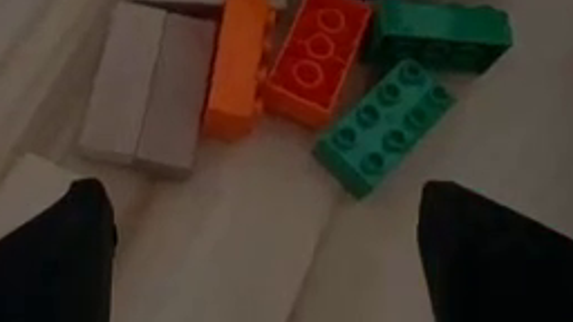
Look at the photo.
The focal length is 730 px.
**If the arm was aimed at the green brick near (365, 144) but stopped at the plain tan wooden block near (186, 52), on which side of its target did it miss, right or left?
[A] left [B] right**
A

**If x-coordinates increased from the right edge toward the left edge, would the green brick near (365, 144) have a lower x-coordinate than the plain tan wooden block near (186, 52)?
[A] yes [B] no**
A

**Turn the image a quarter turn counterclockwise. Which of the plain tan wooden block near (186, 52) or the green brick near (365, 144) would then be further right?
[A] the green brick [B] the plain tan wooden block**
A

